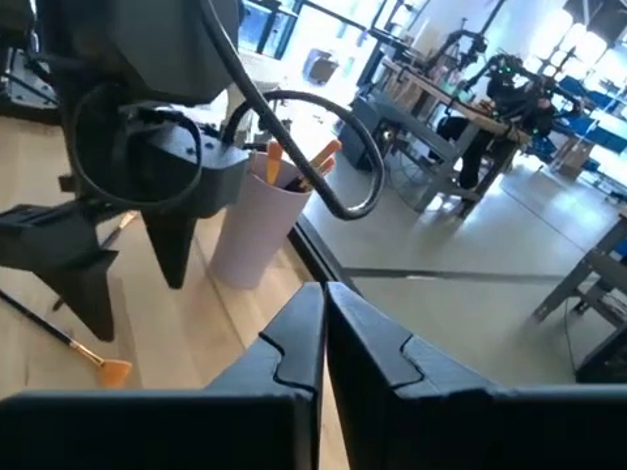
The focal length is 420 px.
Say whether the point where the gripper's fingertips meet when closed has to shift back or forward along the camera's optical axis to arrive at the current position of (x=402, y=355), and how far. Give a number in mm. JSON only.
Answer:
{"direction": "back", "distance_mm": 42}

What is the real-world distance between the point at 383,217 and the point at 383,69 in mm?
1722

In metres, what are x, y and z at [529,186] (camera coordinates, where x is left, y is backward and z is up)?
(-2.622, -5.268, 0.598)

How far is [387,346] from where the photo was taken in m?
0.071

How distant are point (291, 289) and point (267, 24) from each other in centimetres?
446.7

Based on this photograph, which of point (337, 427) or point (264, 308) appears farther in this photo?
point (264, 308)

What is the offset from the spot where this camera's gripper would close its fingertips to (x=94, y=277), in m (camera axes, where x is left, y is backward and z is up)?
(0.130, -0.126, -0.007)

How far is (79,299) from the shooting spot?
244mm

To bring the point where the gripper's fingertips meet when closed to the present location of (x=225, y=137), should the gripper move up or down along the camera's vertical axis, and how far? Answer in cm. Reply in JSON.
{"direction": "up", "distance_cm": 7.7}

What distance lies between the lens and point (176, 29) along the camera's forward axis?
17.5cm

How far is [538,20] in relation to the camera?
13.390 ft

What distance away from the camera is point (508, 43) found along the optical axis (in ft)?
13.163

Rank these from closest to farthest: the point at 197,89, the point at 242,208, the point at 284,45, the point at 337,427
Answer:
1. the point at 197,89
2. the point at 337,427
3. the point at 242,208
4. the point at 284,45

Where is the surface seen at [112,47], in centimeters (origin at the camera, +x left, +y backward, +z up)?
(8.3, -16.9, 7.8)

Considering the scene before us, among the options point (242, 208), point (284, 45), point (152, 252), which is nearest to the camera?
point (242, 208)

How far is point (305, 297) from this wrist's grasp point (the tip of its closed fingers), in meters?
0.016

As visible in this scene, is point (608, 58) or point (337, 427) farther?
point (608, 58)

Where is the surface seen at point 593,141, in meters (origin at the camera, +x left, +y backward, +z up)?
(-3.336, -5.181, 1.115)

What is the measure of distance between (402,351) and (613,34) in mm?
6439

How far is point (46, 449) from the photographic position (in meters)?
0.034

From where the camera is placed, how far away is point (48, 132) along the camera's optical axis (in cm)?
53.8

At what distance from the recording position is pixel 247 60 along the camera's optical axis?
0.545m

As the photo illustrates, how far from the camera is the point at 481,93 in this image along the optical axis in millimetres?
3492

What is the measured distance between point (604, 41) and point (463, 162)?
3111 mm

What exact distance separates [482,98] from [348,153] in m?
1.167

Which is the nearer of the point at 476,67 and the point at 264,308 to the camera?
the point at 264,308

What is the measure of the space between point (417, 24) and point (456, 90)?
842 mm
